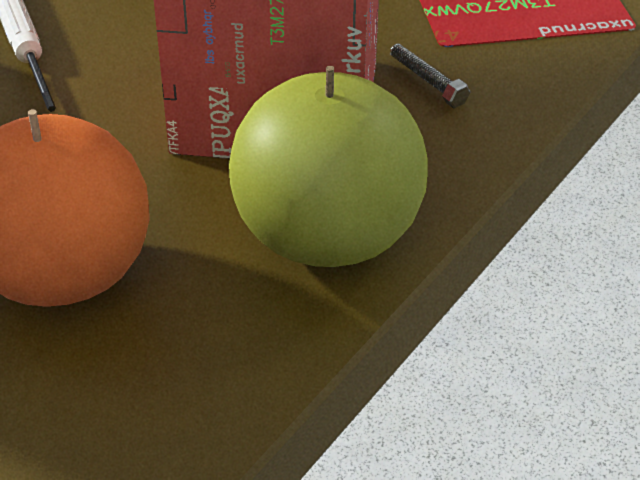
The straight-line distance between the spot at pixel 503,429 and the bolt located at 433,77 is 94.0 cm.
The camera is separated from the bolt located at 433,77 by 47.1 cm.
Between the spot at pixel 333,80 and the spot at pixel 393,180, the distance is 3.6 cm.
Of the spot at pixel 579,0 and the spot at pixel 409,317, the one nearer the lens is the spot at pixel 409,317.
